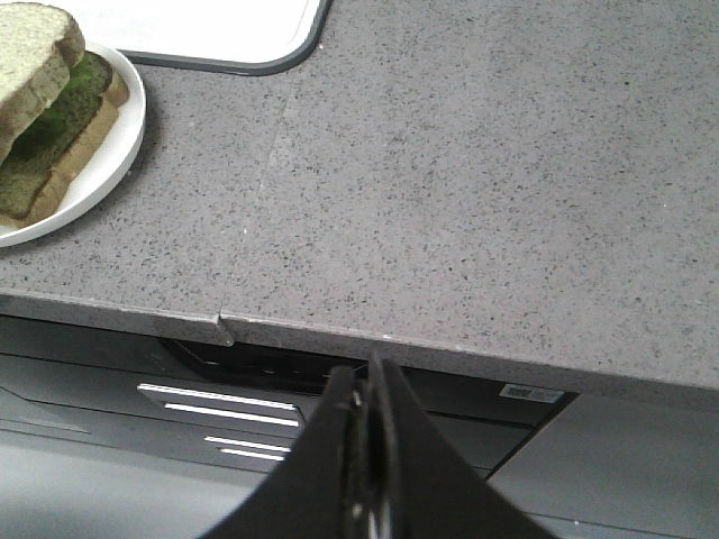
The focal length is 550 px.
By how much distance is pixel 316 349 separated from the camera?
33.2cm

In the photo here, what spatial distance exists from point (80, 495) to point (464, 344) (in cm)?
102.8

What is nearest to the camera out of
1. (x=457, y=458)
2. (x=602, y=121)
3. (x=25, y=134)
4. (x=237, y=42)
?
(x=457, y=458)

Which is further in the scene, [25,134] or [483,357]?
[25,134]

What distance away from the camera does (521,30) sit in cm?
42.5

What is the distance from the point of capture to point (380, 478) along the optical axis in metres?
0.093

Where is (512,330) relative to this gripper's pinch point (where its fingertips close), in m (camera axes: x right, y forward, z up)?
(0.083, 0.188, -0.009)

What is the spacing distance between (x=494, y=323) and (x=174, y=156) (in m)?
0.236

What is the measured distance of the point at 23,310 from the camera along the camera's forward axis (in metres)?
0.341

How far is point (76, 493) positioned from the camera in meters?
1.052

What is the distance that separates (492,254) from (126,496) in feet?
3.242

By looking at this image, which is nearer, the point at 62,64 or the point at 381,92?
the point at 62,64

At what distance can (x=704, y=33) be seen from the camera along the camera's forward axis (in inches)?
16.40

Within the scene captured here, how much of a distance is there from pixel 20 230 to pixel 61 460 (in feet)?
3.098

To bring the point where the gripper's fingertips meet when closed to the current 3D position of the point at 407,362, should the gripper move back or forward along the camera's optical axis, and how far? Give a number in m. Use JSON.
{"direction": "forward", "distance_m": 0.205}

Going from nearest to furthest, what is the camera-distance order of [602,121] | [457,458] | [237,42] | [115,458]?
1. [457,458]
2. [602,121]
3. [237,42]
4. [115,458]

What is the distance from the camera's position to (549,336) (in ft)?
0.989

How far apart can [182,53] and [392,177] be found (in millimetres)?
193

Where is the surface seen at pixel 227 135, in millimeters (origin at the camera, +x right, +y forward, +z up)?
(-89, 384, 84)

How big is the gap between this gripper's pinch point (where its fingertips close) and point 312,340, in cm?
20.8

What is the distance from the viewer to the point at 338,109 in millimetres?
392

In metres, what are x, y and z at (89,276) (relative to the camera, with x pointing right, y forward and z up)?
(-0.158, 0.331, -0.012)

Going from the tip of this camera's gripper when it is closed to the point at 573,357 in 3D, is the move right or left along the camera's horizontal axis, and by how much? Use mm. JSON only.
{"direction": "right", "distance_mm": 112}

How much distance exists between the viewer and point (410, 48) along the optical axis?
0.420 m

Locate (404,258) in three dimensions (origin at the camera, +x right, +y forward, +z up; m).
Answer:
(0.029, 0.329, -0.001)

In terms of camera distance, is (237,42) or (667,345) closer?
(667,345)

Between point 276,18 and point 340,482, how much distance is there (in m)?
0.424
